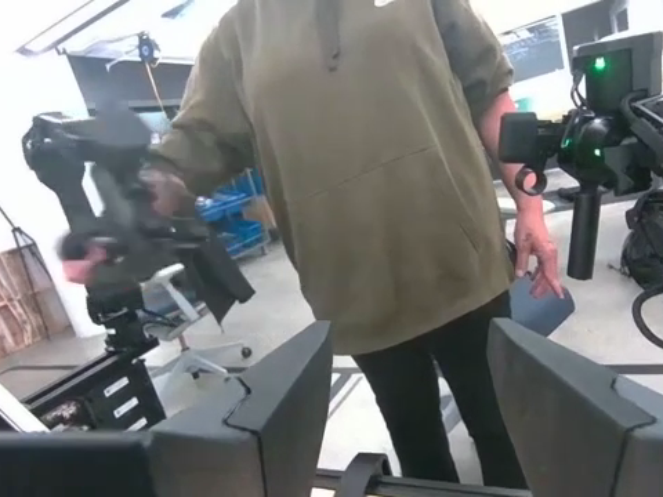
the olive hoodie near 359,164 distance to camera = 59.9 cm
the surface at 242,418 distance to camera = 6.2 cm
the surface at 4,196 distance to camera = 412.3 cm
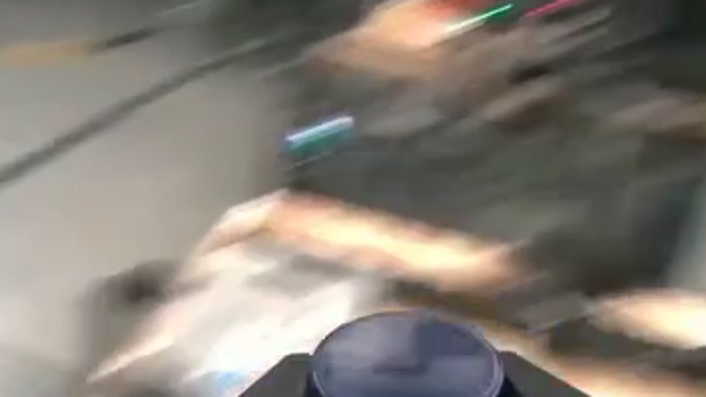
the surface at 210,136 distance to camera = 336.4 cm
the surface at 186,120 distance to camera = 349.5 cm
the surface at 0,322 distance to camera = 180.2 cm
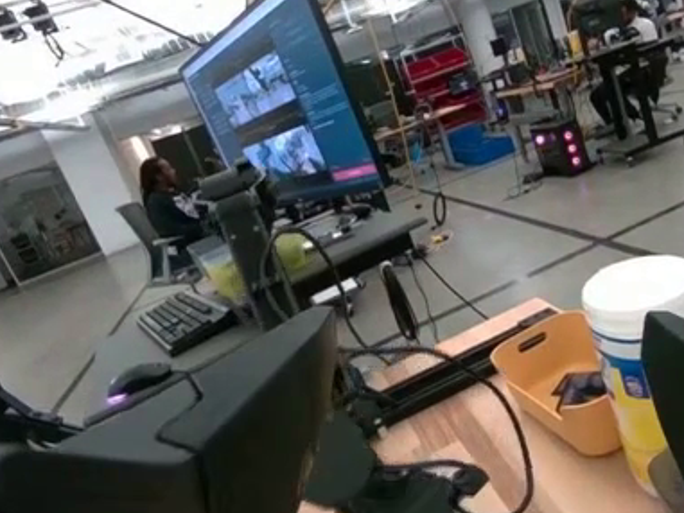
the round white-lidded yellow tub near 629,332 distance to camera = 46.2 cm
the surface at 117,131 distance to camera = 533.1 cm
the surface at 679,76 distance to camera = 572.3 cm
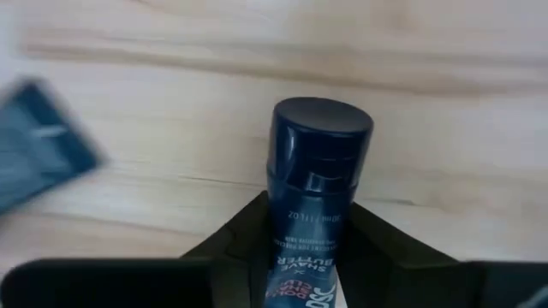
the dark navy mini tube near 312,184 distance to camera = 7.3 cm
the surface at 326,52 distance to camera = 10.3 cm
the surface at 83,20 distance to camera = 11.3 cm
